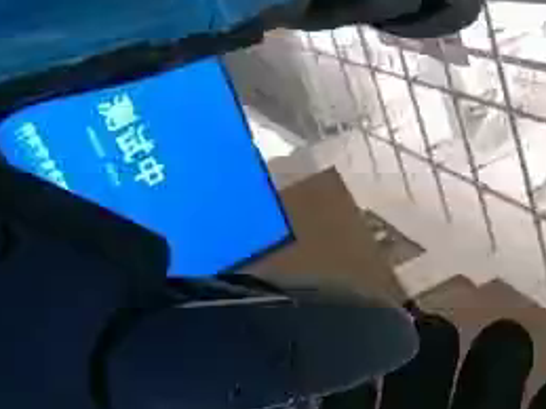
Q1. Now determine: the surface at (216,102) or the surface at (515,241), which is farther from the camera?
A1. the surface at (515,241)

Q2. How far would I have to move to get from the surface at (76,167) to the surface at (532,270) in a straight line?
A2. 11.0 feet

Q3. Where along the depth axis is the surface at (327,235), counting from the camera?
A3. 12.7 feet

Q4. Of the two, the surface at (66,123) and the surface at (532,270), which one is farther back?
A4. the surface at (532,270)

Q5. How far is the surface at (76,167) from me, looking through this camera?
A5. 3.9 feet

Q6. Find the distance between the surface at (178,178) and the camera.
A6. 4.1 feet

Q7. Roughly how far is the surface at (178,178) from the surface at (66,123) in the actual scene?
A7. 0.6 feet

Q8. I want to know how far the surface at (216,102) is from the surface at (515,241).
A8. 11.2 feet

